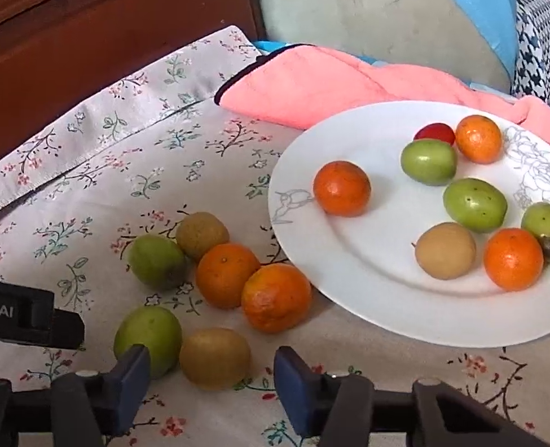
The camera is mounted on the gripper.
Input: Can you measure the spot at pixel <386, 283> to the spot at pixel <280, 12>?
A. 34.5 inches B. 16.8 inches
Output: B.
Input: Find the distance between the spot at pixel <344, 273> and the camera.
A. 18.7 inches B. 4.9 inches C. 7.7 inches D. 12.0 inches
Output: C.
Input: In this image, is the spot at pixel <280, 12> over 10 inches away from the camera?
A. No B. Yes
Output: B.
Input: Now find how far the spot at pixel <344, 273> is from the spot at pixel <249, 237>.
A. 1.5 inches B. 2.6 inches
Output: B.
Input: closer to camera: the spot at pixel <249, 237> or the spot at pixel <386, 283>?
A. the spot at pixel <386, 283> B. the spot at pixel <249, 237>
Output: A.
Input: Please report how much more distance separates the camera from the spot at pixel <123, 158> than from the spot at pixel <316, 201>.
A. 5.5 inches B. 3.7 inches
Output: B.
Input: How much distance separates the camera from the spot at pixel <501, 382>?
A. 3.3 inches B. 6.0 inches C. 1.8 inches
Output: B.
